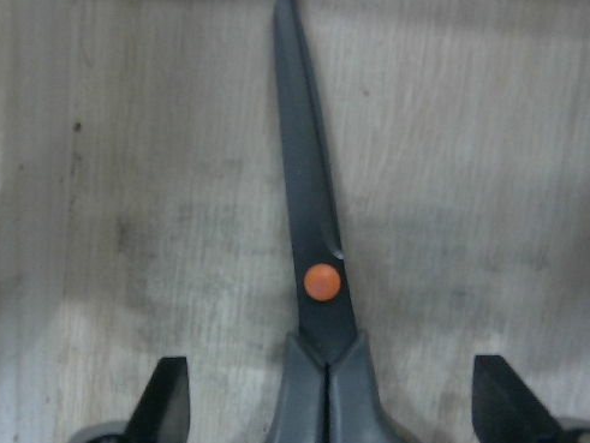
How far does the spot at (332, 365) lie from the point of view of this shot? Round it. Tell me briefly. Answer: The camera is 16 centimeters from the spot at (332, 365).
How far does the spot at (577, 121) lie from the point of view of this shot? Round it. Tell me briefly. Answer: The camera is 17 centimeters from the spot at (577, 121).
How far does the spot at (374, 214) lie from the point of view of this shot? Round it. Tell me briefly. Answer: The camera is 17 centimeters from the spot at (374, 214).
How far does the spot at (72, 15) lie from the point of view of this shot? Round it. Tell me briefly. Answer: The camera is 15 centimeters from the spot at (72, 15).
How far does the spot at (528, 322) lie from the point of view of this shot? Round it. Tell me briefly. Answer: The camera is 17 centimeters from the spot at (528, 322).
